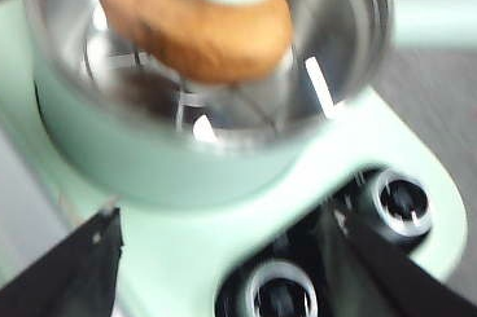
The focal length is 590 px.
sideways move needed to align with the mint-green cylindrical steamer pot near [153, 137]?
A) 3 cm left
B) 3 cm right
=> A
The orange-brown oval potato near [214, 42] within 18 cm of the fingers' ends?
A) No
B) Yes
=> B
